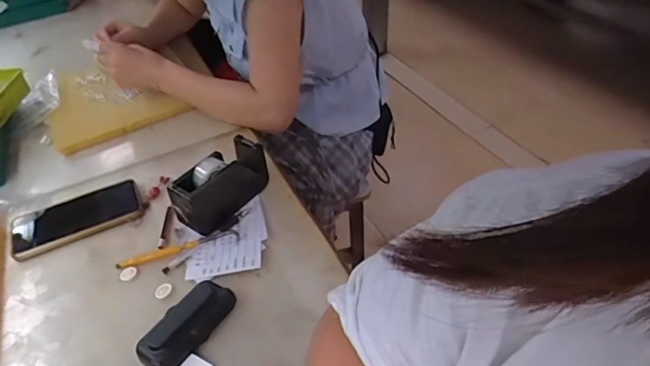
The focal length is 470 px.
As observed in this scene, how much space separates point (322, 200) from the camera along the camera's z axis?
37.54 inches

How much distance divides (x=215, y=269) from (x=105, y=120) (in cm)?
41.0

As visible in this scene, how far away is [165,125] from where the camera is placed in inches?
31.19

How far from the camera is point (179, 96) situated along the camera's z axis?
0.80 meters

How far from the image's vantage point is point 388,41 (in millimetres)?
2463

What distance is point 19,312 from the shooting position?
1.770ft

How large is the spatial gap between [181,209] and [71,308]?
0.17 metres

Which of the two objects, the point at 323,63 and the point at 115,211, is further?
the point at 323,63

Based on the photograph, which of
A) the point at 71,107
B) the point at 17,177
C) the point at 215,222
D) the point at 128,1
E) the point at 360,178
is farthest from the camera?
the point at 128,1

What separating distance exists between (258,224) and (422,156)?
1.34 meters

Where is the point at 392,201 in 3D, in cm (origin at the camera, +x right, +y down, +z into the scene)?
(25.7, 7.0, 177.5)

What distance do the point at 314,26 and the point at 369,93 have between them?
0.21m

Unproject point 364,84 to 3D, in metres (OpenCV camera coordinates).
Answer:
(0.081, -0.202, 0.959)

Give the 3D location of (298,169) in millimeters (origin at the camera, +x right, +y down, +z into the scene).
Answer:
(-55, -28, 949)

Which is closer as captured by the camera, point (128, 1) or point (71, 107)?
point (71, 107)

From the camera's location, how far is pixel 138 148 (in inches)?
30.28

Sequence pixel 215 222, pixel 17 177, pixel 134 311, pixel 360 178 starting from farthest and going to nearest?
1. pixel 360 178
2. pixel 17 177
3. pixel 215 222
4. pixel 134 311

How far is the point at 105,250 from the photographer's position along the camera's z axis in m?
0.60

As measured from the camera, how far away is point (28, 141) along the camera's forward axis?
782 millimetres

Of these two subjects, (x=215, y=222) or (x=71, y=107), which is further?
(x=71, y=107)

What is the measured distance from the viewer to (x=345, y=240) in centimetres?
124.9

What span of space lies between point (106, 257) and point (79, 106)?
1.244 feet
